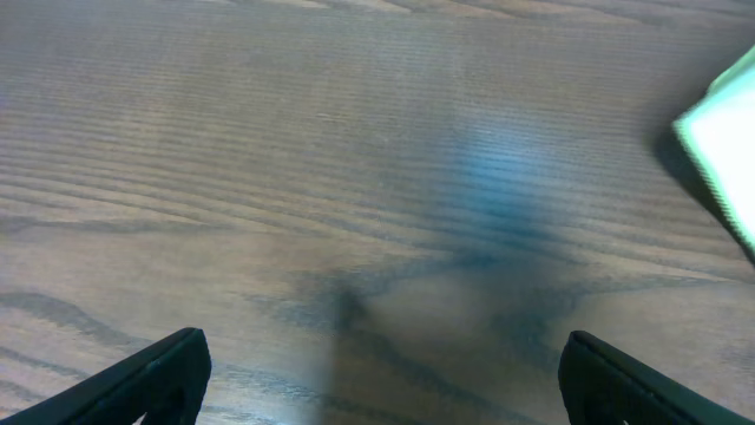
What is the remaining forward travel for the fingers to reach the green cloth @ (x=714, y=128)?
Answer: 11.9 centimeters.
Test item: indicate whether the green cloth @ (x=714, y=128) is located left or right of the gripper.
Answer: Right.
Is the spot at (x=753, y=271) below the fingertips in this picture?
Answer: No.
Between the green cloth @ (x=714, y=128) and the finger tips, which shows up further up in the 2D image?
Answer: The green cloth @ (x=714, y=128).
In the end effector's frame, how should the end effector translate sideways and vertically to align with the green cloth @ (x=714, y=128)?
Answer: 16.8 centimeters to the right, then 2.7 centimeters up.
